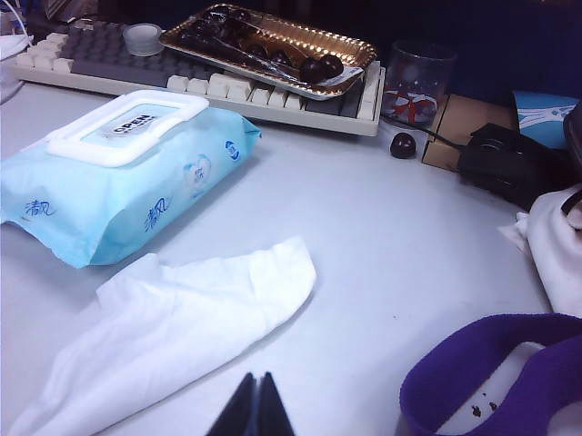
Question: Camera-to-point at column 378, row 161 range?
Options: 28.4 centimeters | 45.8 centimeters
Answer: 45.8 centimeters

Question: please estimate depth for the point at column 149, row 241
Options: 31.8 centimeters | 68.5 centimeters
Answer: 31.8 centimeters

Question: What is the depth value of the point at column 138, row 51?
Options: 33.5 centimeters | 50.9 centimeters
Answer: 50.9 centimeters

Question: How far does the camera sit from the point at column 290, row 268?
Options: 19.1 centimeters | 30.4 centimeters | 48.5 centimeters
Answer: 30.4 centimeters

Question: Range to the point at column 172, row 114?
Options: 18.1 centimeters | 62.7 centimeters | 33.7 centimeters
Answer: 33.7 centimeters

